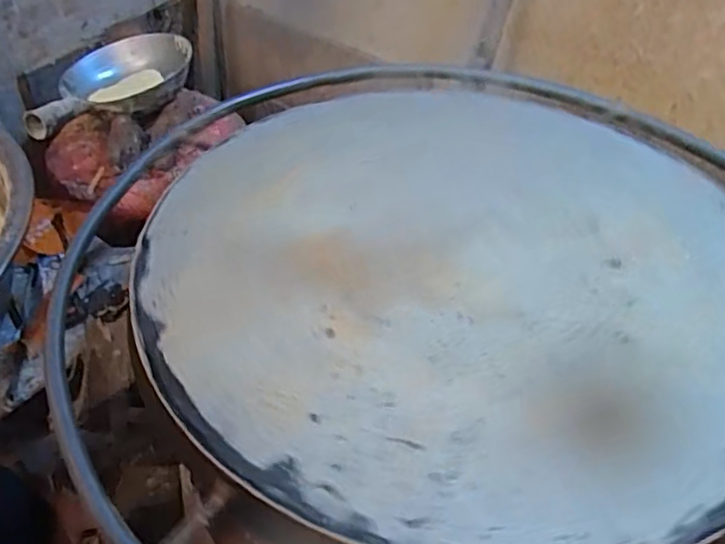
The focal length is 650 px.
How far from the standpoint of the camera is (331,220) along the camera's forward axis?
0.690 m

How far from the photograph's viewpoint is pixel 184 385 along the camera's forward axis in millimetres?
548

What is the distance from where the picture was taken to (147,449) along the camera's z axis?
143.0 cm

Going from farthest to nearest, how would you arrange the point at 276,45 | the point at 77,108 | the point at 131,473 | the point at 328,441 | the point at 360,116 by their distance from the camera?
the point at 276,45 > the point at 131,473 > the point at 77,108 > the point at 360,116 > the point at 328,441

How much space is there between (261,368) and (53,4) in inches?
38.07

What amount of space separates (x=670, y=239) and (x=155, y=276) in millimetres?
522

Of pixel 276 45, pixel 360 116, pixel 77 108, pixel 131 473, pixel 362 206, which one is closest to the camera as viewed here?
pixel 362 206

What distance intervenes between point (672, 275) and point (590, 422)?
206 millimetres

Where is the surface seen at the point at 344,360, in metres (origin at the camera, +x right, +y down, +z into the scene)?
(-0.017, 0.077, 0.571)

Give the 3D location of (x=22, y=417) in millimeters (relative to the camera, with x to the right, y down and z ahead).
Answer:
(-707, 302, 1277)

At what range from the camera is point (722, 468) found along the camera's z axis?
52.1 centimetres

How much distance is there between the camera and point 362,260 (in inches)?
25.76

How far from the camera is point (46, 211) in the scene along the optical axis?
3.195ft

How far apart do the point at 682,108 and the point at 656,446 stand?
0.642 meters

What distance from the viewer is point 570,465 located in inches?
20.23

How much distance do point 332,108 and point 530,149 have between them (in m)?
0.255

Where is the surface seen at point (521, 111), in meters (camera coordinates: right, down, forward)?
(0.201, -0.207, 0.883)

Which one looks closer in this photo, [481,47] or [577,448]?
[577,448]

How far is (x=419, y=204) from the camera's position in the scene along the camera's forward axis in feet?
2.351

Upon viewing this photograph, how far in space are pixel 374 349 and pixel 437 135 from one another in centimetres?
33.5

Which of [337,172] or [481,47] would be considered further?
[481,47]

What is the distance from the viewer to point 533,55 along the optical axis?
1064 millimetres

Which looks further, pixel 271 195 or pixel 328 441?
pixel 271 195
